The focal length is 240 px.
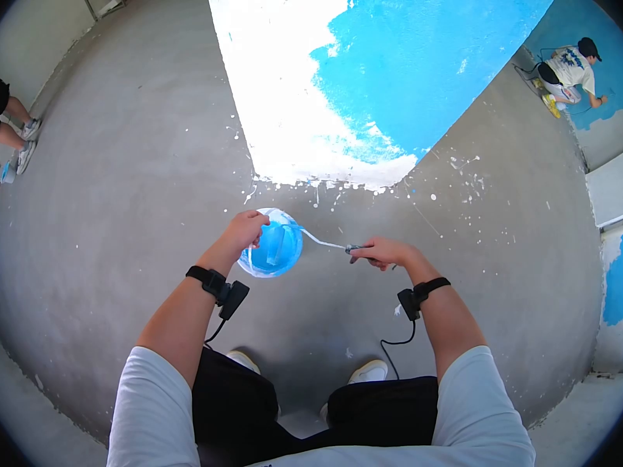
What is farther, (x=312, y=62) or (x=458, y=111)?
(x=458, y=111)

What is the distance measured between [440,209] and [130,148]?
124.4 centimetres

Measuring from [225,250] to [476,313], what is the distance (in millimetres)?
911

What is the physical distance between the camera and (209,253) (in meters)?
0.36

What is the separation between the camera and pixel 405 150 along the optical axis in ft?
1.86

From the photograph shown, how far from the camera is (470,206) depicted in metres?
0.81

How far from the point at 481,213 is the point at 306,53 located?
900mm

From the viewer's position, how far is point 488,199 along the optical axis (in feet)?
2.73

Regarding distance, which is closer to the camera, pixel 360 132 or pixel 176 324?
pixel 176 324

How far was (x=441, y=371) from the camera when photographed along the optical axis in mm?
295

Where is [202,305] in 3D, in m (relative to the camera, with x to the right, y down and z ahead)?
(-0.155, 0.104, 0.307)

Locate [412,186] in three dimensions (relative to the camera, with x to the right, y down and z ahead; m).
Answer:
(0.368, -0.168, 0.806)

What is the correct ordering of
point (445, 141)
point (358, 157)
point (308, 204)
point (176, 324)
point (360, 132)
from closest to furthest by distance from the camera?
point (176, 324), point (360, 132), point (358, 157), point (308, 204), point (445, 141)

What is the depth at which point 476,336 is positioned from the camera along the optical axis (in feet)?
0.96

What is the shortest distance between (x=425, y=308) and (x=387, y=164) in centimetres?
42.8

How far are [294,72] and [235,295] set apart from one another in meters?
0.39

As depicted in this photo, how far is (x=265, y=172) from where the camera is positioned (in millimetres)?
737

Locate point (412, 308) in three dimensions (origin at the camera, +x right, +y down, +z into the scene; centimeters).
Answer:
(20.7, 15.5, 44.7)

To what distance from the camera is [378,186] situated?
771mm

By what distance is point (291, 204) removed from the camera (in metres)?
0.76

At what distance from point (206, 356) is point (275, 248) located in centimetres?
30.5

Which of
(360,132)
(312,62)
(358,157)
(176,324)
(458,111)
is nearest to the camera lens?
(176,324)

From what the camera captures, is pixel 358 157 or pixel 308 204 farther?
pixel 308 204
